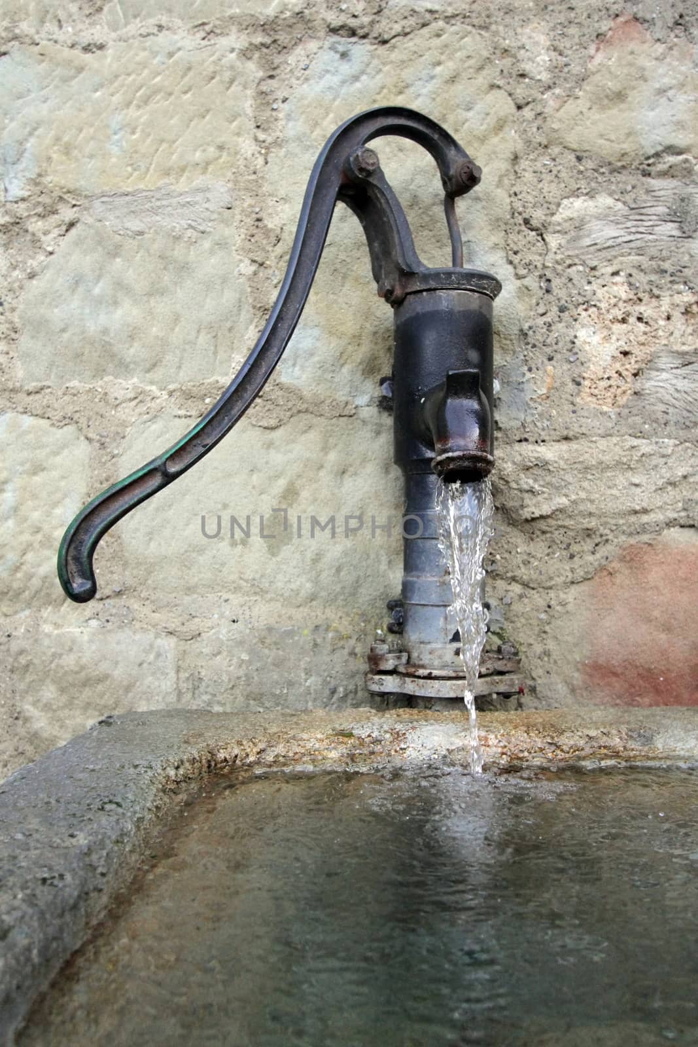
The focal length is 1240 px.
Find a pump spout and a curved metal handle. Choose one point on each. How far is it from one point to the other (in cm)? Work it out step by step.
Pump spout: pixel (460, 427), depth ≈ 128.7 cm
Curved metal handle: pixel (284, 312), depth ≈ 133.4 cm
Gap in the image plane ≈ 22.5 cm
Depth gap = 133.4 − 128.7 = 4.7 cm
Distance = √(gap in the image plane² + depth gap²) = √(22.5² + 4.7²) = 23.0 cm
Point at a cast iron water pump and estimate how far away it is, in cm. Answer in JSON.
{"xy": [418, 383], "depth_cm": 146.3}
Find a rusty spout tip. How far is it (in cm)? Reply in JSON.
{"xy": [462, 466], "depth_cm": 129.7}
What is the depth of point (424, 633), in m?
1.488
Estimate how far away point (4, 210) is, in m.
1.644
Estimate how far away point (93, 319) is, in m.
1.632
